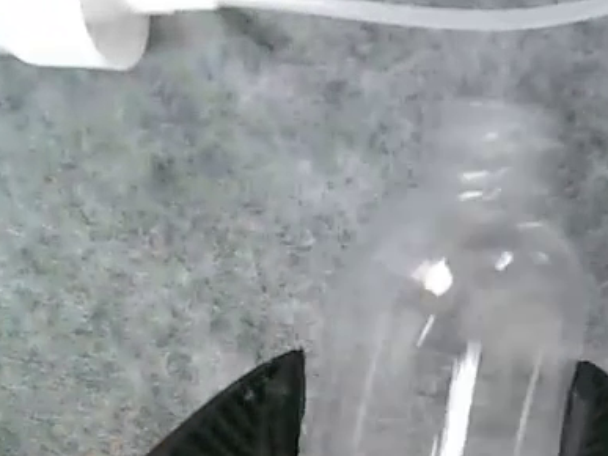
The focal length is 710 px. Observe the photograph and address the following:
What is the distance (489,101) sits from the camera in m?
0.142

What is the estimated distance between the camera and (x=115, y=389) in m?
0.184

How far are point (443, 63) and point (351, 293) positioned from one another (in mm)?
53

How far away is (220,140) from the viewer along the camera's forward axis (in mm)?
154

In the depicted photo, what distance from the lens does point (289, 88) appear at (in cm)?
14.7

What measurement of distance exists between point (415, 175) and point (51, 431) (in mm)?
117

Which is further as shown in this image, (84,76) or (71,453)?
(71,453)

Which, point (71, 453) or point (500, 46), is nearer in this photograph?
point (500, 46)

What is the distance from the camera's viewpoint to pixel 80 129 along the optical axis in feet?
0.516

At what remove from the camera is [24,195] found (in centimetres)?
16.6

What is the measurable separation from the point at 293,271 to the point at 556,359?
0.064 m

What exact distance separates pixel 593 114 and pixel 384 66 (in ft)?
0.143

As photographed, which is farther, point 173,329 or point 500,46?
point 173,329

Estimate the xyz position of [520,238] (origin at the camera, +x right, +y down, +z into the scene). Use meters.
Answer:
(0.048, 0.002, 0.152)

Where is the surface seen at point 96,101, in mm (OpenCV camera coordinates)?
(-42, -26, 154)

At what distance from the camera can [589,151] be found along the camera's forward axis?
14.3 centimetres

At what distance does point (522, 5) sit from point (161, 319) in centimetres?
10.7

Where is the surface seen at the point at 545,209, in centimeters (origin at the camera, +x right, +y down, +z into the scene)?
(5.2, -0.4, 14.9)

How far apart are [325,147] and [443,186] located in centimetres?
2.6

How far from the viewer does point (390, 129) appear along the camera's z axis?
0.147 metres

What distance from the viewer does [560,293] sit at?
15.5 centimetres
